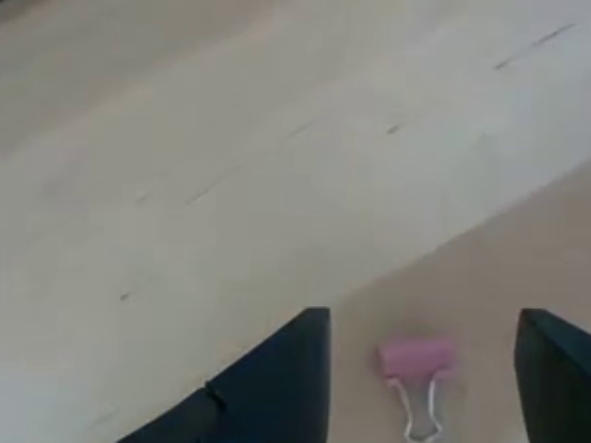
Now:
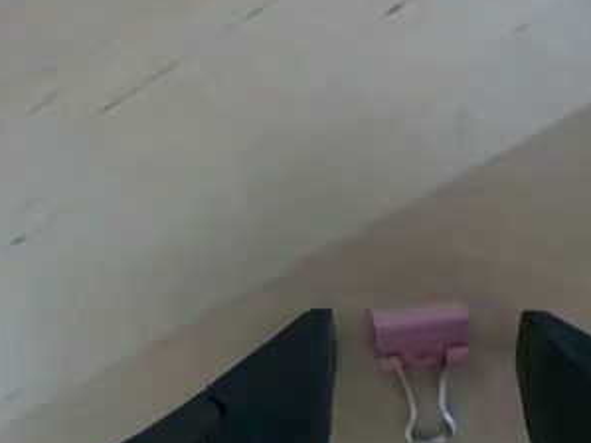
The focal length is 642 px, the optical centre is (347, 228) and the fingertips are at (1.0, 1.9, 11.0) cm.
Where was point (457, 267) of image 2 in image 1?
[447, 311]
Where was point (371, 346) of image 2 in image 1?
[378, 370]
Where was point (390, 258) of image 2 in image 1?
[393, 308]
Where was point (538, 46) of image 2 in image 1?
[500, 147]
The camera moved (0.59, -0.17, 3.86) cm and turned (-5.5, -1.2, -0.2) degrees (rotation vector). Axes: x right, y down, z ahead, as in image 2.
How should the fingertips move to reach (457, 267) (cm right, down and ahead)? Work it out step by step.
Same point in image 1: (447, 311)
Lens distortion: small
Without the rotation = (447, 311) rotated by (5.5, 1.2, 0.2) degrees = (460, 249)
Disparity in y = 249 - 267 = -18 px
Pixels from centre = 249 - 228 = 21 px
Depth = (focal length · move down - pixels from centre · move ahead) / disparity = (642 · (-0.17) - 21 · 3.86) / (-18) = (-109.14 - 81.06) / (-18) = -190.2 / (-18) = 10.6 cm
Right of the camera = (x - centre x) · depth / focal length = (457 - 347) · 10.6 / 642 = 1.8 cm
Down from the camera = (y - centre y) · depth / focal length = (267 - 228) · 10.6 / 642 = 0.6 cm
From the fingertips = (right, down, depth) - fingertips = (1.8, 0.6, 10.6) - (1.0, 1.9, 11.0) = (0.8, -1.3, -0.4) cm
Between the fingers? maybe
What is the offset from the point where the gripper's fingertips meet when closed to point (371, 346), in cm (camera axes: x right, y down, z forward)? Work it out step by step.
Same point in image 1: (378, 370)
Lens distortion: small
Without the rotation = (378, 370) rotated by (5.5, 1.2, 0.2) degrees = (391, 307)
Disparity in y = 307 - 346 = -39 px
Pixels from centre = 307 - 228 = 79 px
Depth = (focal length · move down - pixels from centre · move ahead) / disparity = (642 · (-0.17) - 79 · 3.86) / (-39) = (-109.14 - 304.94) / (-39) = -414.08 / (-39) = 10.6 cm
Right of the camera = (x - centre x) · depth / focal length = (371 - 347) · 10.6 / 642 = 0.4 cm
Down from the camera = (y - centre y) · depth / focal length = (346 - 228) · 10.6 / 642 = 1.9 cm
From the fingertips = (right, down, depth) - fingertips = (0.4, 1.9, 10.6) - (1.0, 1.9, 11.0) = (-0.6, 0.0, -0.4) cm
Between the fingers? yes
